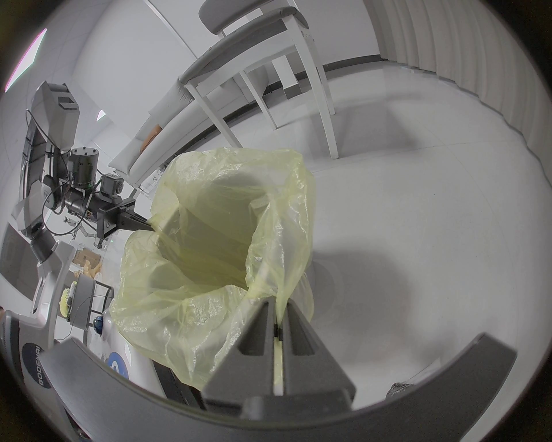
Input: In terms of distance from the camera, does the surface at (329, 139) exceed the surface at (335, 226)? True or false?
Output: True
Input: I'd like to know the distance between the surface at (343, 265) and the surface at (373, 164). Tell me briefly.
Output: Looks like 31.1 cm.
Input: Say how far the surface at (360, 183) is from the surface at (335, 226). Tell me briefly.
Output: Best guess: 14.7 cm.
Input: Compute the depth of the surface at (146, 143) in camera coordinates. Tell me briefly.
Output: Roughly 164.8 cm.
Input: distance from camera to the surface at (343, 265)? Tell me briefly.
Output: About 29.2 cm from the camera.
Input: Work out how far the surface at (323, 226) is from the camera's viewpoint. Tell me briefly.
Output: Roughly 35.8 cm.
